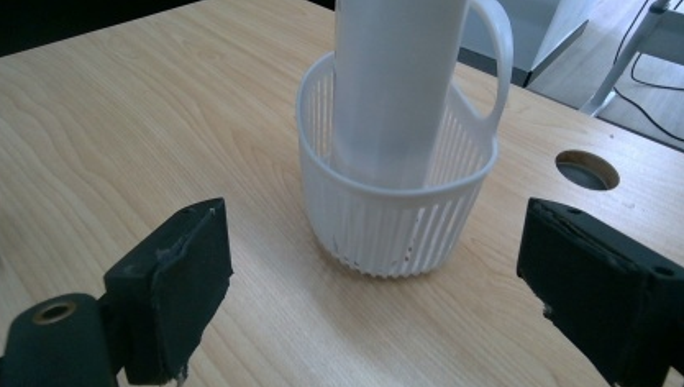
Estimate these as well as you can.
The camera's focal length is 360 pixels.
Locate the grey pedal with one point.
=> I can't tell, because I don't see any grey pedal.
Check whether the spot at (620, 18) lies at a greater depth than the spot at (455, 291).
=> Yes
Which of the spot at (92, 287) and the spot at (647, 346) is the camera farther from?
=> The spot at (92, 287)
